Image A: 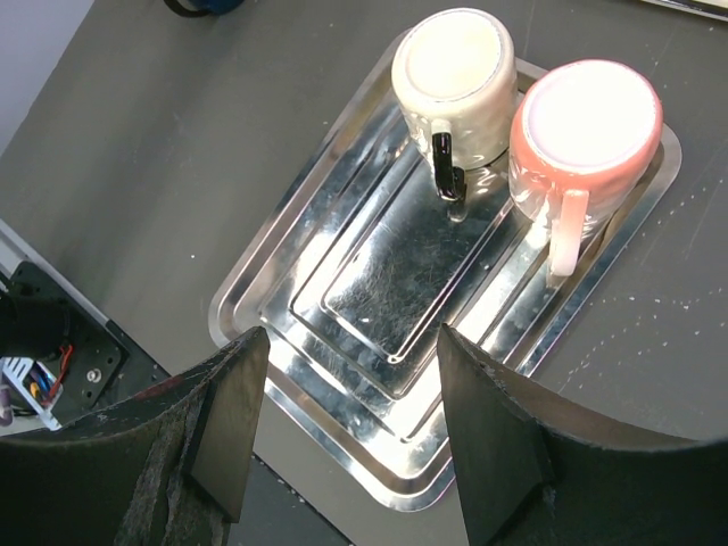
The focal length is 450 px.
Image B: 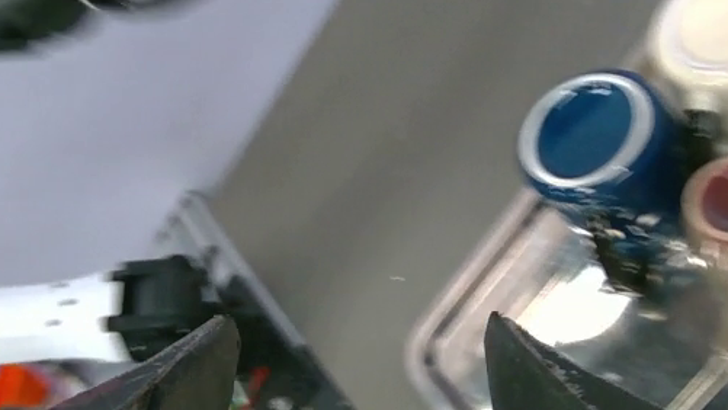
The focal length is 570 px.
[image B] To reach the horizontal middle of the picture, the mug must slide left.
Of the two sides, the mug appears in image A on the right.
